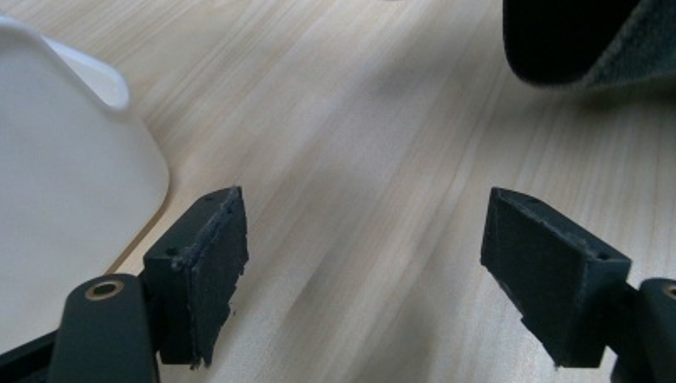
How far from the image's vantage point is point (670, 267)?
0.133 m

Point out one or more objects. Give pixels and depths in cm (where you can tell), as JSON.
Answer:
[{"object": "bin", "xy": [52, 180], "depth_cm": 10.7}, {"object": "dark sleeve", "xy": [597, 37]}]

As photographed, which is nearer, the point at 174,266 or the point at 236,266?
the point at 174,266

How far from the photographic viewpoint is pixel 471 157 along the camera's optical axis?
15.9cm

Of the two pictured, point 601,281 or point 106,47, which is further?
point 106,47

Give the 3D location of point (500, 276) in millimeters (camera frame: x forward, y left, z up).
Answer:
(92, -40, -21)

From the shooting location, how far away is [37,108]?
0.315 ft

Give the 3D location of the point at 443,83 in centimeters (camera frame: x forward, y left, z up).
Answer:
(18.0, -5.2, 5.3)

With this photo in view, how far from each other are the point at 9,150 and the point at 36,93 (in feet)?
0.054

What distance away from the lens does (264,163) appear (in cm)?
16.1

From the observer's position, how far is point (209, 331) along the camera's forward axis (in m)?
0.074

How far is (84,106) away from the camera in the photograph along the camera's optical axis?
10.7 cm

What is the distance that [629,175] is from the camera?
0.152 metres

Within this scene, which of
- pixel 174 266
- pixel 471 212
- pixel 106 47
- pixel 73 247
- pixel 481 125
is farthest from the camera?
pixel 106 47

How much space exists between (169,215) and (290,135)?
2.46 inches

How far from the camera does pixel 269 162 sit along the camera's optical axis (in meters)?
0.161

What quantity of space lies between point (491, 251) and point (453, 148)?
0.076 meters

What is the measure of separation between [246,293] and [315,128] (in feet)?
0.258
